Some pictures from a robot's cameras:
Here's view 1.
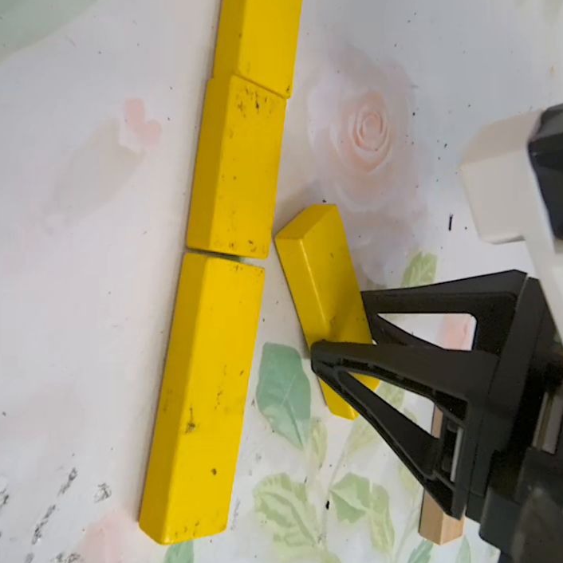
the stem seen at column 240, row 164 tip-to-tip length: 2in
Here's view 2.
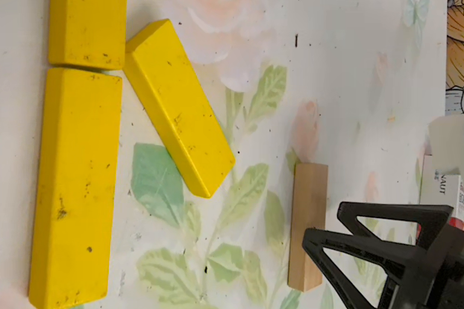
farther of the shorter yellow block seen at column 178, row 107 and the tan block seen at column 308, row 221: the tan block
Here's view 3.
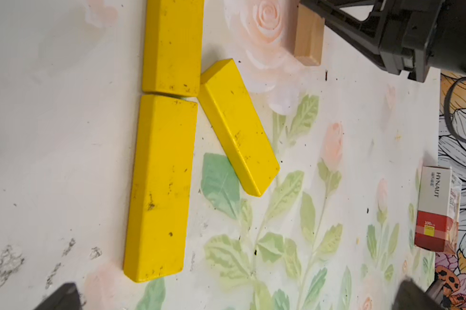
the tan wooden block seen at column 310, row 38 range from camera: 10in
